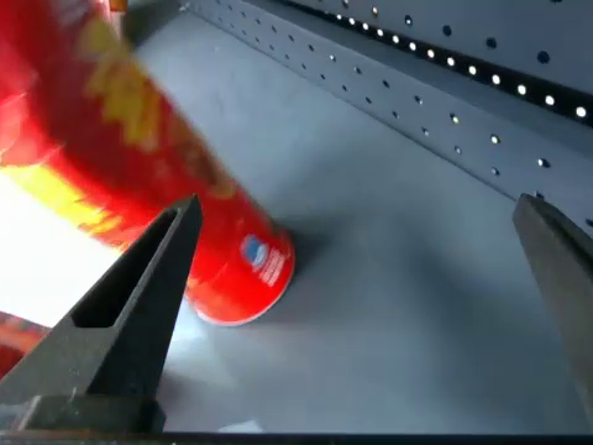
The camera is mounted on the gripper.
(1) Which is further off, pixel 410,278 or pixel 130,105?
Solution: pixel 410,278
(2) Where along the depth axis is pixel 539,122, counting from the camera? Use inches. Digits only.
Solution: 6
(3) Is pixel 367,42 nearer the camera than pixel 454,352, or is it the reverse?
Solution: pixel 454,352
(4) quick q: pixel 318,336 farther from cam than pixel 167,47? True or false?
Solution: False.
(5) Q: distance between pixel 367,42 and pixel 130,105? Use inches. Digits only.
Solution: 6
